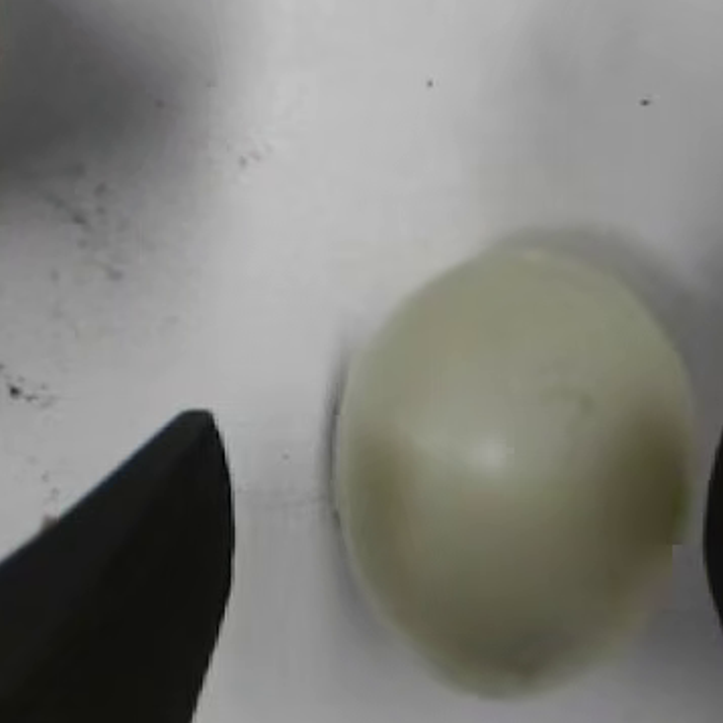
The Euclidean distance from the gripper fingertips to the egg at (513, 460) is 0.7cm.
